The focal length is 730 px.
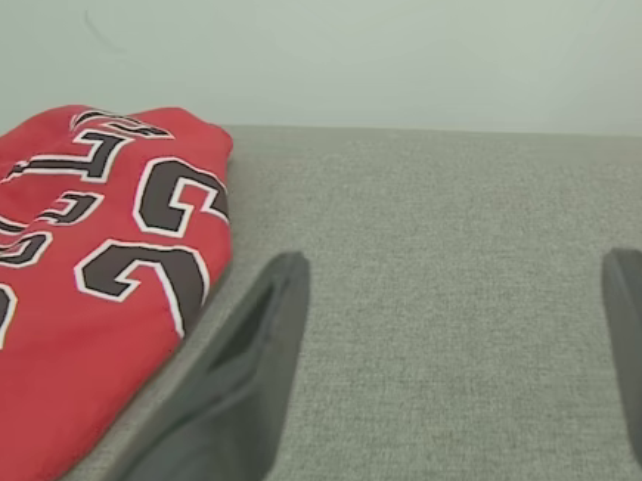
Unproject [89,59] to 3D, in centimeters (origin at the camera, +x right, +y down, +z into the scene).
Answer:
(-19.3, -15.4, 63.7)

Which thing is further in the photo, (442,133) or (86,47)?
(86,47)

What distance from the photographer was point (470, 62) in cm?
57.9

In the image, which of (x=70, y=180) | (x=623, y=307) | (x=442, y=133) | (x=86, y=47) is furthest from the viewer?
(x=86, y=47)

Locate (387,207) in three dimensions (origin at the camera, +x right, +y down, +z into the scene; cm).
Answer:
(3.3, -1.7, 35.3)

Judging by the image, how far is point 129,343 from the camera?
0.873 ft

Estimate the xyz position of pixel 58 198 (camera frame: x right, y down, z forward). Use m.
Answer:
(-0.112, -0.019, 0.332)

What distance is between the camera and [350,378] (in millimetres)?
256

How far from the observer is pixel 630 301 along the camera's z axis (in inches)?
3.50

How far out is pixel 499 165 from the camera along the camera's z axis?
0.39 metres

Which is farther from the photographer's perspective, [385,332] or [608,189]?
[608,189]

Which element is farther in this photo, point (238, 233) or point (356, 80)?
point (356, 80)

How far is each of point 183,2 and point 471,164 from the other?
320 millimetres

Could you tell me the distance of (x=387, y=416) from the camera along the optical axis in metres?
0.24

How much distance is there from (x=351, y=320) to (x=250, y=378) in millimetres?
199

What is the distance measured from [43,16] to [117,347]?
0.45 metres

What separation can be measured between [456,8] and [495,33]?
0.123 ft

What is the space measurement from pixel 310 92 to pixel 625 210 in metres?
0.34

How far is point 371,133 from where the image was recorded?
1.466 feet

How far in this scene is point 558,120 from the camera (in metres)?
0.59

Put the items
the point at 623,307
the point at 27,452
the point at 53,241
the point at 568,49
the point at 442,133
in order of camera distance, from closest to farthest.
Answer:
the point at 623,307, the point at 27,452, the point at 53,241, the point at 442,133, the point at 568,49

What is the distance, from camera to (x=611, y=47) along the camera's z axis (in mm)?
553

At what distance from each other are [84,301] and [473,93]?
0.41m
